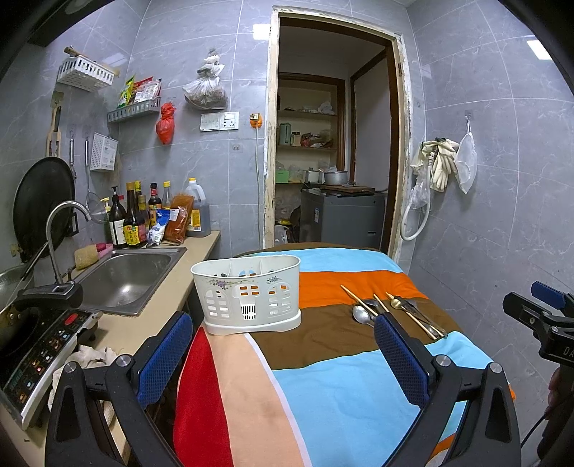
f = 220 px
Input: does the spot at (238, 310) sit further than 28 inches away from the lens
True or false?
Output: false
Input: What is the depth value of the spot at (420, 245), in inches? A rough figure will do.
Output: 42 inches
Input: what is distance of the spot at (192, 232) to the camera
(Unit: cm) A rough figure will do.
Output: 89 centimeters
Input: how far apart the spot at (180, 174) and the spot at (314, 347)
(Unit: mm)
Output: 906 millimeters
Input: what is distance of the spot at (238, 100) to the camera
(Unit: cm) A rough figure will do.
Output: 80 centimeters
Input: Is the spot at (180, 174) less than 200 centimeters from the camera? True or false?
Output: true
